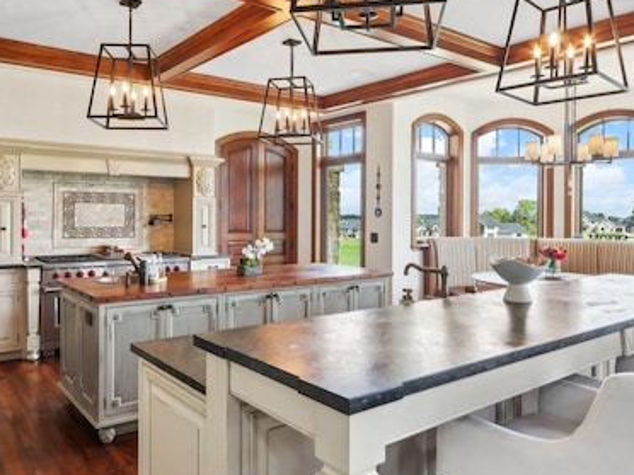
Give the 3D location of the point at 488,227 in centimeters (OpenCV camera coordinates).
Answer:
(243, -16, 775)

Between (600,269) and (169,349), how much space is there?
569 cm

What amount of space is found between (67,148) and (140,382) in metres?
3.91

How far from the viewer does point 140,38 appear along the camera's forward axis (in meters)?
4.52

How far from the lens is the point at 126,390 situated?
3386mm

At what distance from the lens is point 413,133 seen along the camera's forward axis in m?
6.92

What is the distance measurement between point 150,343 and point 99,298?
120 cm

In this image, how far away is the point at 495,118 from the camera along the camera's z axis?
24.7 feet

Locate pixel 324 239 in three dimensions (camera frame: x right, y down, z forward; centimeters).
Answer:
(10, 1, 768)

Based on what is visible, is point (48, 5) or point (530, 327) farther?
point (48, 5)

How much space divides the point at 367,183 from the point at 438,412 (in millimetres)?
5763

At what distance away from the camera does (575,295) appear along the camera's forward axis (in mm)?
2678

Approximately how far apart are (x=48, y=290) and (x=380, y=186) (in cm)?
401

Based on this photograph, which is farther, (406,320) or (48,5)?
(48,5)

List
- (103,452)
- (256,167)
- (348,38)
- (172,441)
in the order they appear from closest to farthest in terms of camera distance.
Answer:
1. (172,441)
2. (103,452)
3. (348,38)
4. (256,167)

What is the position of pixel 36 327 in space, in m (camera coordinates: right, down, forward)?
(-2.63, 0.84, 4.98)

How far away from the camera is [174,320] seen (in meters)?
3.54

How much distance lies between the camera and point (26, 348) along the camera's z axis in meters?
4.93

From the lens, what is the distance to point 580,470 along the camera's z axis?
1.38 meters

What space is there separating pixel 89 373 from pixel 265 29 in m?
2.66

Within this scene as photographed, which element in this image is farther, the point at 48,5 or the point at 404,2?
the point at 48,5

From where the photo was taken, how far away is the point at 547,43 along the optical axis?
2751mm

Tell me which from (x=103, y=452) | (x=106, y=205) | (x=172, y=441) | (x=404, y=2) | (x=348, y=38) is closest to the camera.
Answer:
(x=404, y=2)
